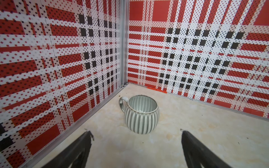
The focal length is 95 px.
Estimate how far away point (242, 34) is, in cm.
35.2
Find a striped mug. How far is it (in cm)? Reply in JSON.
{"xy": [140, 116], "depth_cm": 23.5}
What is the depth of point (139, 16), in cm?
45.2
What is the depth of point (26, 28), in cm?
18.9
